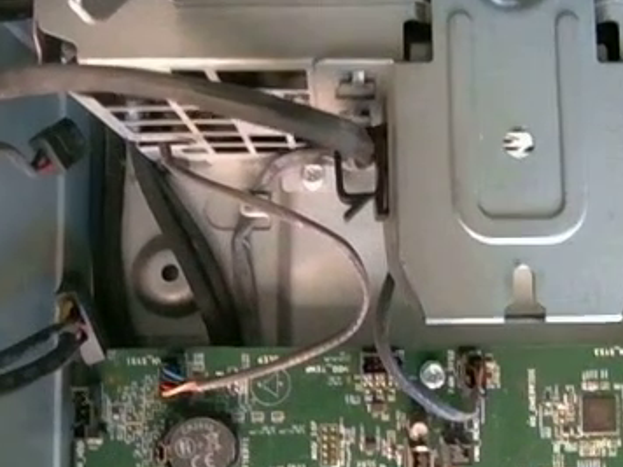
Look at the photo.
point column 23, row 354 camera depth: 16.3 cm
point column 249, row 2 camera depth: 14.2 cm
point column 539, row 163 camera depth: 13.4 cm
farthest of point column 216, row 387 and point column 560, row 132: Point column 216, row 387
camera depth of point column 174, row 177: 24.0 cm
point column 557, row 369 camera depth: 21.0 cm
